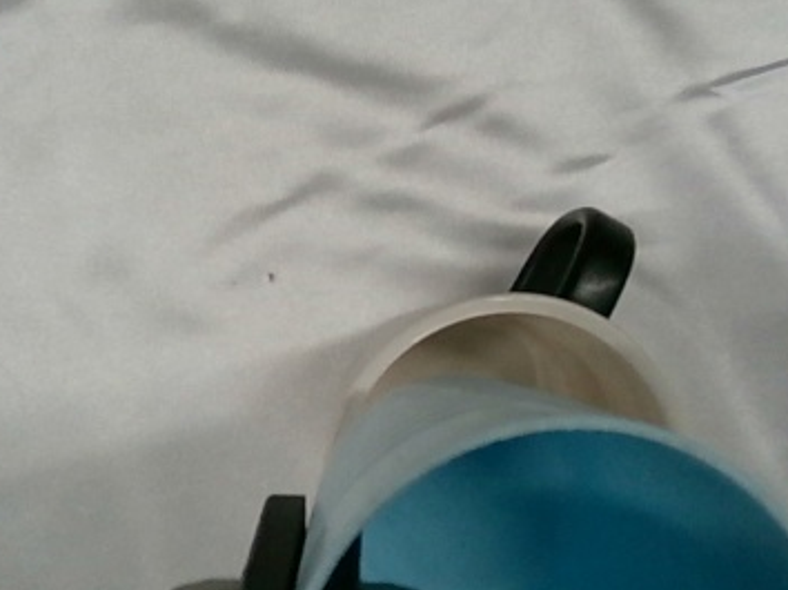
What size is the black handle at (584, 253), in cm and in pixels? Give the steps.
Physical size ≈ 2.8 cm
Edges: (562, 297), (604, 214)
Apparent size = √((604 − 562)² + (297 − 214)²) = 93 px
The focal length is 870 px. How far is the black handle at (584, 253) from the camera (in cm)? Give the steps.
Depth = focal length × physical size ÷ apparent size = 870 × 2.8 ÷ 93 = 26.2 cm
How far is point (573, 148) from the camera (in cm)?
30.7
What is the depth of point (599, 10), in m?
0.31
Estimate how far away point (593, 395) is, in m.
0.27
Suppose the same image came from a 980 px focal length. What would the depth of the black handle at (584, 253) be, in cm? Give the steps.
Depth = focal length × physical size ÷ apparent size = 980 × 2.8 ÷ 93 = 29.5 cm
